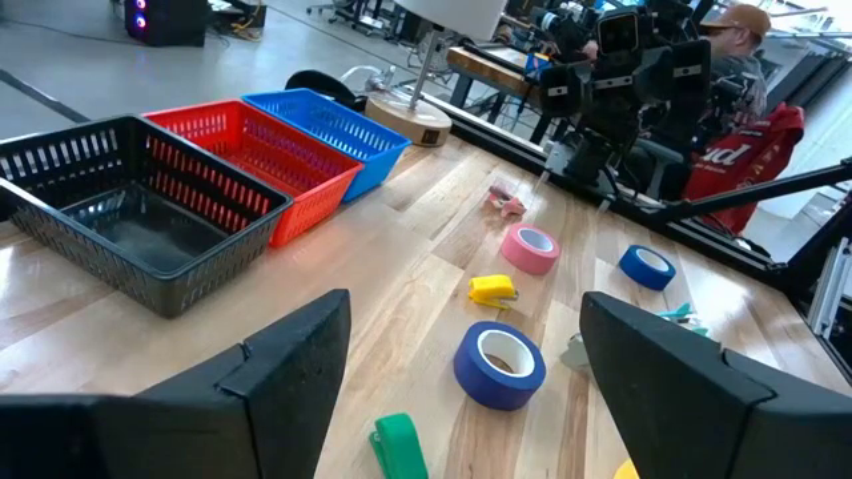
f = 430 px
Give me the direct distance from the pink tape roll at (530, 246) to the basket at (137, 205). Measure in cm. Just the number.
36.0
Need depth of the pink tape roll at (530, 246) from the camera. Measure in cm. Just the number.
45.7
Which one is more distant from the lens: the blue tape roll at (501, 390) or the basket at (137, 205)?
basket
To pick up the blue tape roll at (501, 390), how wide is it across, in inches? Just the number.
2.4
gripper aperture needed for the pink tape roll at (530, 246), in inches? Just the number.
2.2
